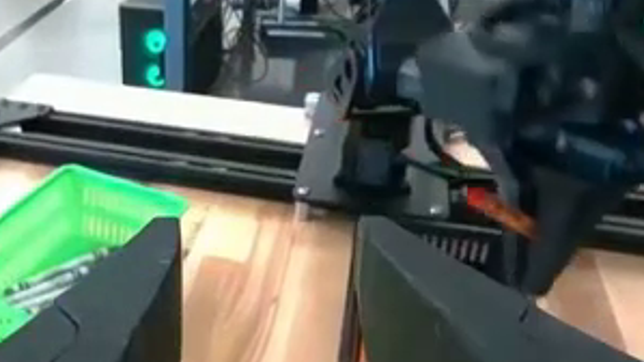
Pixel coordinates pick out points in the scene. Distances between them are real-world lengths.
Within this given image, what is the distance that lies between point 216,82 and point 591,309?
1.95 m

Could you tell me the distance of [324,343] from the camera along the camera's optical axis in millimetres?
478

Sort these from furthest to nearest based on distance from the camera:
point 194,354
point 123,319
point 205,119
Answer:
point 205,119 → point 194,354 → point 123,319

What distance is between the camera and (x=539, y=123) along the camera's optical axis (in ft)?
1.05

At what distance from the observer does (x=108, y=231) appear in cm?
53.0

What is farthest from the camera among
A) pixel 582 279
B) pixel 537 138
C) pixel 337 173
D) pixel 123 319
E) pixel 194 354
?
pixel 337 173

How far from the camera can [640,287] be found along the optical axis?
0.56 metres

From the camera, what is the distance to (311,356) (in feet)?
1.53

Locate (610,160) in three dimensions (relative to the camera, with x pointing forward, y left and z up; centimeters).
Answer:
(31.3, -11.9, 0.9)

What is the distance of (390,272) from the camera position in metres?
0.09

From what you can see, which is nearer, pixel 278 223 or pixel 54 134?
pixel 278 223

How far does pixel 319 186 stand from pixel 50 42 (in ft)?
9.18

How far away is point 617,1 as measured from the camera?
299 millimetres

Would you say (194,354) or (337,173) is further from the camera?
(337,173)

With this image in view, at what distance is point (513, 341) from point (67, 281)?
46.0 centimetres

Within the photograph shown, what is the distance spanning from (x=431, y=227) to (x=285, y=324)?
4.87 inches

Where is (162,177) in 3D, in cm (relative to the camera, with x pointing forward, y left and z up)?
(62.0, 14.5, 0.3)

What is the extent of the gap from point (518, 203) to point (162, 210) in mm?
254

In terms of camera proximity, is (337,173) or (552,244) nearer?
(552,244)

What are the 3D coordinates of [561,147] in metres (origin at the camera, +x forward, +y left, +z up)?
(0.326, -0.103, 0.015)

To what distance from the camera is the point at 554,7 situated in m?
0.32

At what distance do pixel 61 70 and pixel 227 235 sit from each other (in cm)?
249.0

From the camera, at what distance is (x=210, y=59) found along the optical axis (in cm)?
221.1
